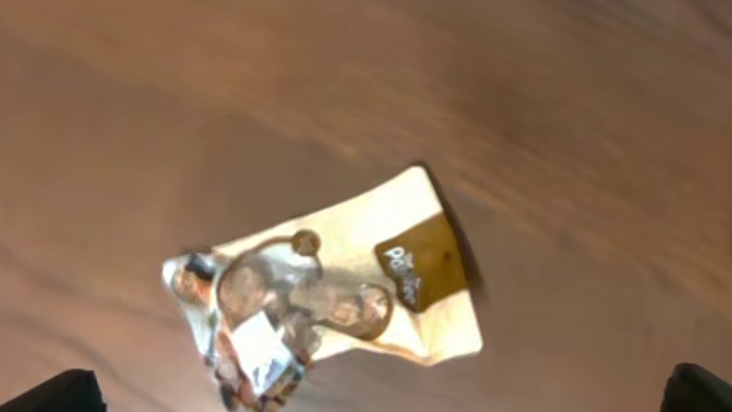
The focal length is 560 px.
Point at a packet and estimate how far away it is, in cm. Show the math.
Position in the image: (336, 283)
Edges: (200, 352), (460, 253)
Size in pixels = sqrt((460 - 200)**2 + (352 - 253)**2) = 278 px
True size ~ 21.7 cm
Depth = focal length * true size / size in pixels = 560 * 21.7 / 278 = 43.7 cm
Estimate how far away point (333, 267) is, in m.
0.460
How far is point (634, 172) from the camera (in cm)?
46.6
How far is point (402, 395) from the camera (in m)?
0.447
